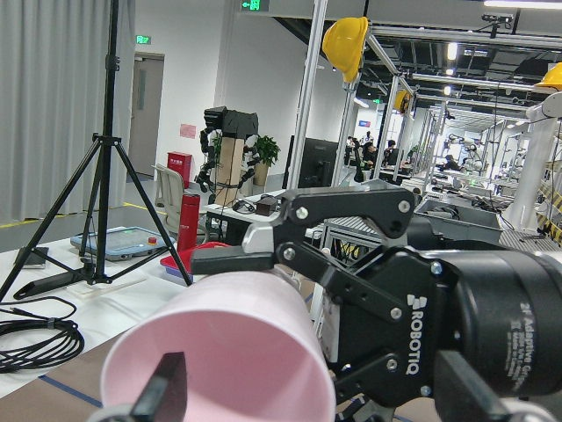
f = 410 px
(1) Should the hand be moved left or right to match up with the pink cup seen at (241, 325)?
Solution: Easy: left.
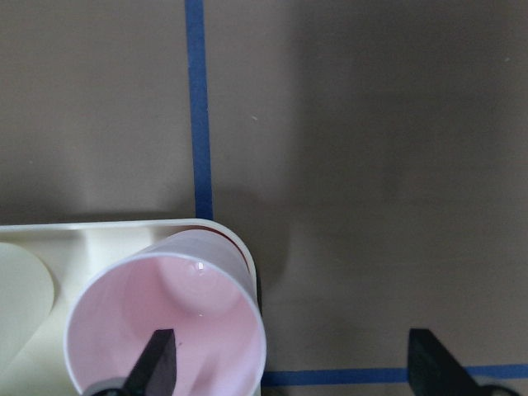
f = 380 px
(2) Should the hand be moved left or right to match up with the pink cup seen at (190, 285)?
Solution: Easy: left.
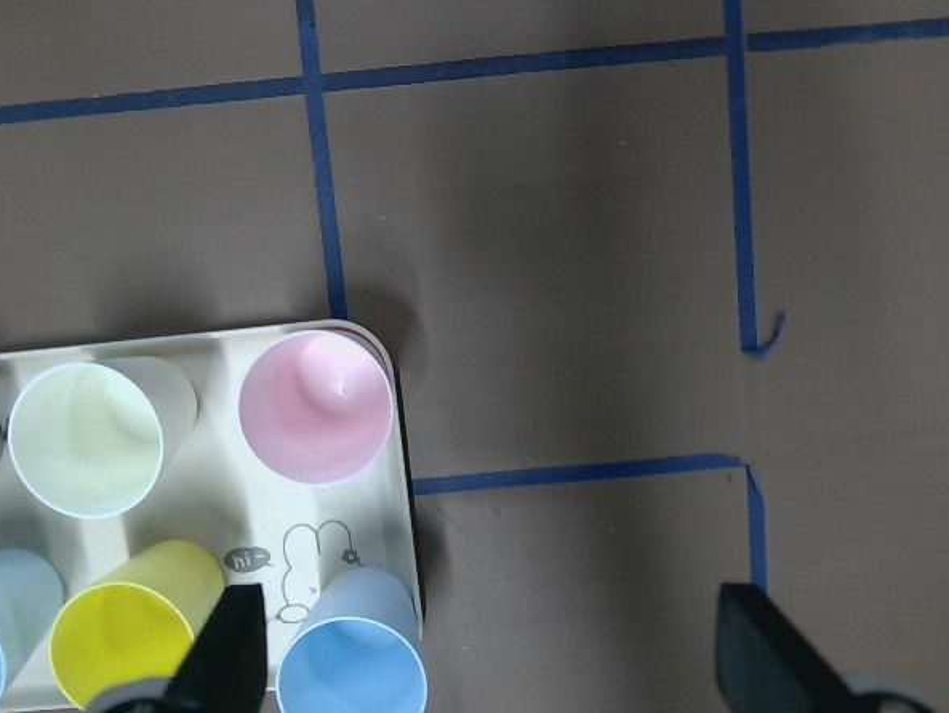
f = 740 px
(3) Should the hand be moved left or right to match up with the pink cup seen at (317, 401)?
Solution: Easy: left.
